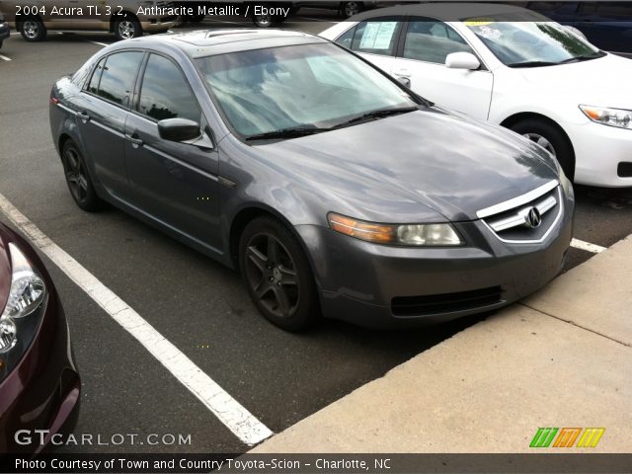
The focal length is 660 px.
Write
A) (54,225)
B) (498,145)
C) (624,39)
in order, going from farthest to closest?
1. (624,39)
2. (54,225)
3. (498,145)

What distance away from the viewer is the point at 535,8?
8875 millimetres

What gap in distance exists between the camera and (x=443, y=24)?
242 inches

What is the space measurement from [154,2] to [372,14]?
423 inches

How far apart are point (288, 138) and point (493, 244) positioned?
1357 mm

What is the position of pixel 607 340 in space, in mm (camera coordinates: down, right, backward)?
(524, 1481, -3326)

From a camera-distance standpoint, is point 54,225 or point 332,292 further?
point 54,225

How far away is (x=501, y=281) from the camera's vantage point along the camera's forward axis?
3268 mm

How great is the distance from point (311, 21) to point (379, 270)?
16.8 meters

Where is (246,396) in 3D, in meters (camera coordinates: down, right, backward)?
(0.78, -0.34, -3.19)

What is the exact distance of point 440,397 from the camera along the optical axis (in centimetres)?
293

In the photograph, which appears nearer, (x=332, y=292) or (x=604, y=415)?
(x=604, y=415)

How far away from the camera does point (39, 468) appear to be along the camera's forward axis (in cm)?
246

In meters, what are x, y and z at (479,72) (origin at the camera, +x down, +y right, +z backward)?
(-1.45, 1.44, -5.79)

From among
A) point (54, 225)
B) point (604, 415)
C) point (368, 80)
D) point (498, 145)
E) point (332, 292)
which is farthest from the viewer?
point (54, 225)

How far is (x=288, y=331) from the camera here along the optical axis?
3697mm

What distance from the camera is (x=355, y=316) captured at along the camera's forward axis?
3320 mm

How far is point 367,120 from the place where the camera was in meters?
4.14

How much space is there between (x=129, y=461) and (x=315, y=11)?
19.5 metres

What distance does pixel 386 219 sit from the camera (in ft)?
10.4

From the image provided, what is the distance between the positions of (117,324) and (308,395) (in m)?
1.40

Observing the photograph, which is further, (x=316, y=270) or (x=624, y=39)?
(x=624, y=39)

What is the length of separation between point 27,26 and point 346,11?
857 centimetres
